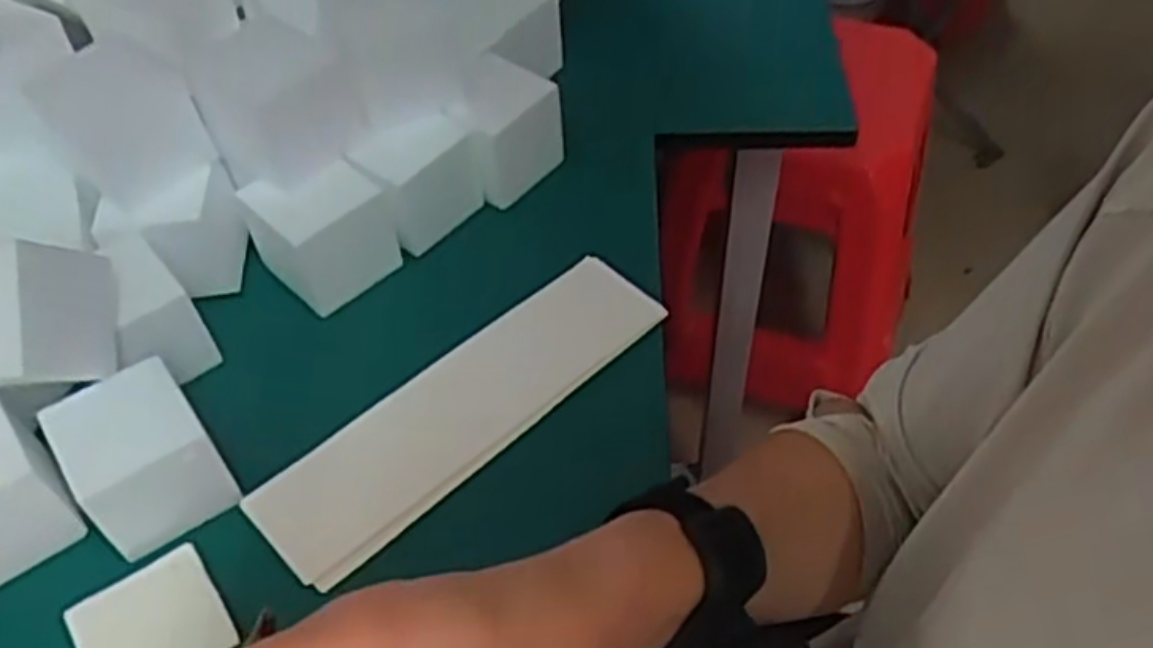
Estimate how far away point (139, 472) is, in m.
0.488
